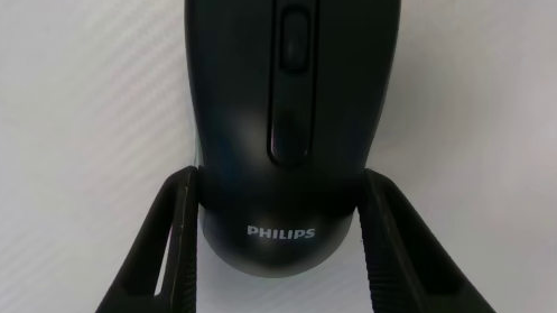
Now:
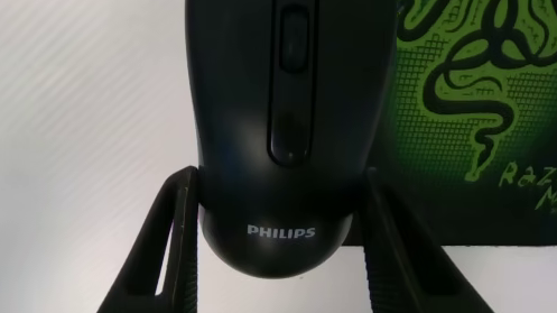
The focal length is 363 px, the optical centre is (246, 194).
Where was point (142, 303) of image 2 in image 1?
on the gripper
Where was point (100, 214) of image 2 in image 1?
hidden
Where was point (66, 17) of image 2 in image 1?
[529, 44]
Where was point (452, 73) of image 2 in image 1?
out of view
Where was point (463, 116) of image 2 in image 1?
out of view
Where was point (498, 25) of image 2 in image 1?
out of view
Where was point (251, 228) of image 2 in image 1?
on the gripper
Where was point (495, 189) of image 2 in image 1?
out of view
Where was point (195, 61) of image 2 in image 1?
on the gripper
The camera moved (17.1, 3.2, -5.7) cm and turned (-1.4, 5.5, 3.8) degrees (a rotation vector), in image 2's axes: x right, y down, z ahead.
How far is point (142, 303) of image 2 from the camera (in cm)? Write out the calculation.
Same point in image 1: it moves with the camera, so can't triangulate
Depth ≈ 7.7 cm
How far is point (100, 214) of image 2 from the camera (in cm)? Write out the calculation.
Same point in image 1: hidden, so can't triangulate
Depth ≈ 23.3 cm
